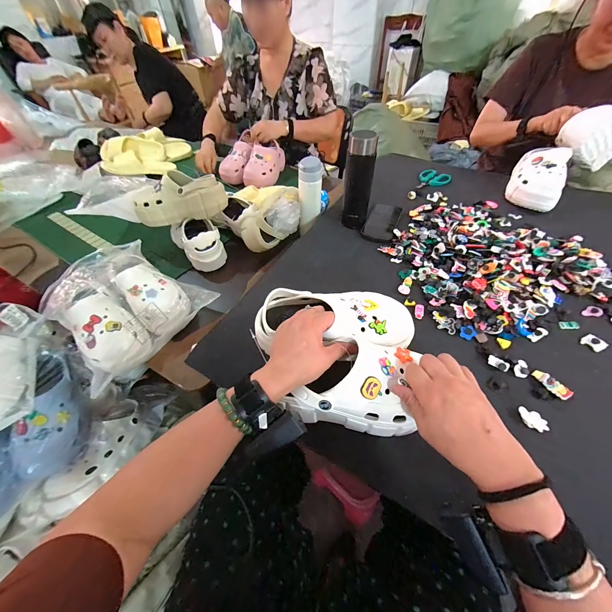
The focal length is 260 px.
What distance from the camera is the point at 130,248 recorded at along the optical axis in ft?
2.308

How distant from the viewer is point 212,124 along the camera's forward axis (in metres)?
1.132

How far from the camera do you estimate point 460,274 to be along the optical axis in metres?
0.545

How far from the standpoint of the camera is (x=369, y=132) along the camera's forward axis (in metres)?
0.542

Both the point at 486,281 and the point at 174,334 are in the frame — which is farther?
the point at 174,334

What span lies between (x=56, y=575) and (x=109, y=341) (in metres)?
0.397

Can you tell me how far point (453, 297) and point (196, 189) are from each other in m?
0.653

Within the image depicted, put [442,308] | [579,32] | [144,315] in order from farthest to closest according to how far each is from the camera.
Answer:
[579,32], [144,315], [442,308]

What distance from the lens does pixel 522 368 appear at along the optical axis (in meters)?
0.417

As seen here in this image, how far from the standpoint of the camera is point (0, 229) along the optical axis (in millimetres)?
792

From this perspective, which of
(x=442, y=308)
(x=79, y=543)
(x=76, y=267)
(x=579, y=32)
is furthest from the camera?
(x=579, y=32)

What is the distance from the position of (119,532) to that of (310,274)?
18.76 inches

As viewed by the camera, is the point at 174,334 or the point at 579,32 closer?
the point at 174,334

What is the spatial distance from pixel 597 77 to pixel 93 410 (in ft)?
5.267

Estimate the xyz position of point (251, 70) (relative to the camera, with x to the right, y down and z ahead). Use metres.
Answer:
(-0.227, -0.979, 1.092)

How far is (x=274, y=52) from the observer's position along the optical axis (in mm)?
1022

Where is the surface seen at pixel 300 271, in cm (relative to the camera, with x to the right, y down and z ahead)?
(-1.2, -7.6, 58.1)

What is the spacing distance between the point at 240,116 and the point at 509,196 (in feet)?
3.691

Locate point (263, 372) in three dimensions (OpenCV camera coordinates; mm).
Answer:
(-51, 79, 314)

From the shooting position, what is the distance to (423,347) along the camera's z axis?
1.501 ft

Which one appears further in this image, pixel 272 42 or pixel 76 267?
pixel 272 42

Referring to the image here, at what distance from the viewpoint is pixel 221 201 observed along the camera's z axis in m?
0.708

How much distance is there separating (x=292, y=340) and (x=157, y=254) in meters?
0.664
